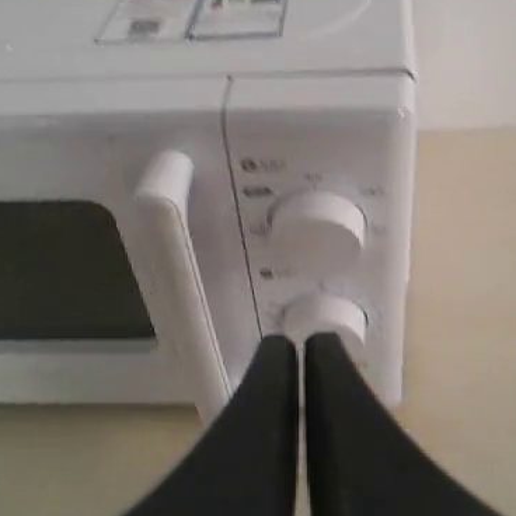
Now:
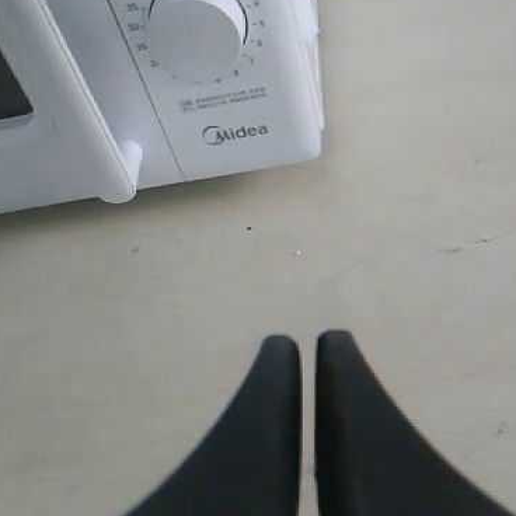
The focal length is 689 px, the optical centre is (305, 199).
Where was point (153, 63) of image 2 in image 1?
hidden
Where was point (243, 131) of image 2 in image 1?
hidden
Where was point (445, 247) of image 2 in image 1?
out of view
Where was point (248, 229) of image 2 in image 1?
hidden
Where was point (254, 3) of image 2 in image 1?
[380, 312]
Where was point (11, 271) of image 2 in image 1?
[112, 460]
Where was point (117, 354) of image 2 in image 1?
out of view
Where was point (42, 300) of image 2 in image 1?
hidden
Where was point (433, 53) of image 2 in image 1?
[500, 281]
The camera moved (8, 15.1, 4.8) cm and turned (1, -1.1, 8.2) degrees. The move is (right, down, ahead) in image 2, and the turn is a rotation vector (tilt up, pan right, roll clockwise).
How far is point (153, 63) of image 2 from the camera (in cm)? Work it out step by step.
In image 1: hidden, so can't triangulate
Estimated depth: about 34.0 cm
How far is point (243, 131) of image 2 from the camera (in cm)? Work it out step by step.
In image 1: hidden, so can't triangulate
Estimated depth: about 37.0 cm
